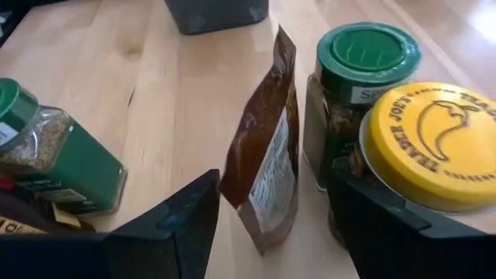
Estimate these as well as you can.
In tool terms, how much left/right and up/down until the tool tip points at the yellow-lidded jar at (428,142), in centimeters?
4.8 centimetres to the right; 2.7 centimetres up
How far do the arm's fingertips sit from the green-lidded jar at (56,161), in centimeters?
12.6 centimetres
